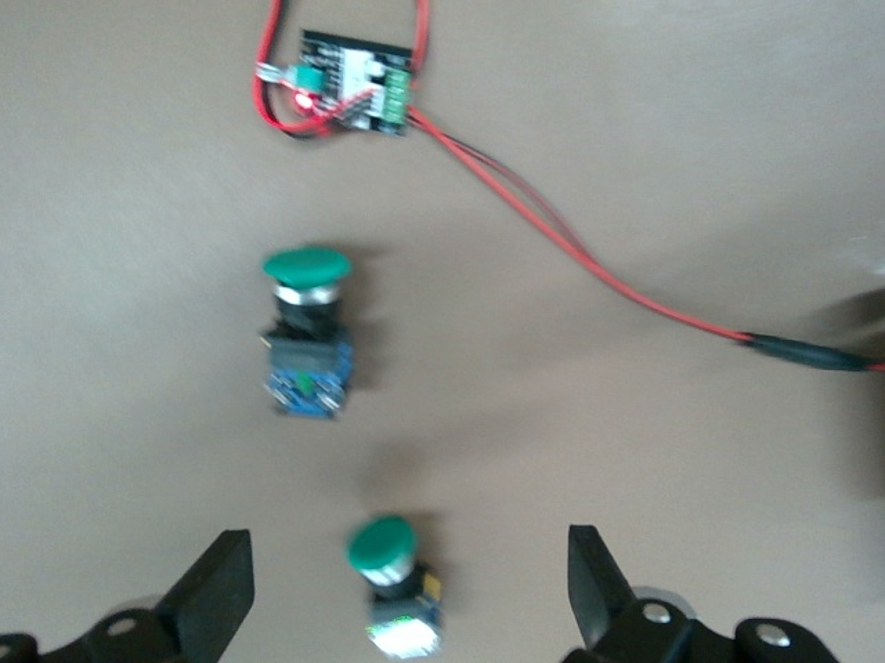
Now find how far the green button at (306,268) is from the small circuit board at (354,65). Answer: roughly 88 millimetres
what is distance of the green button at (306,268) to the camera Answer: roughly 240 millimetres
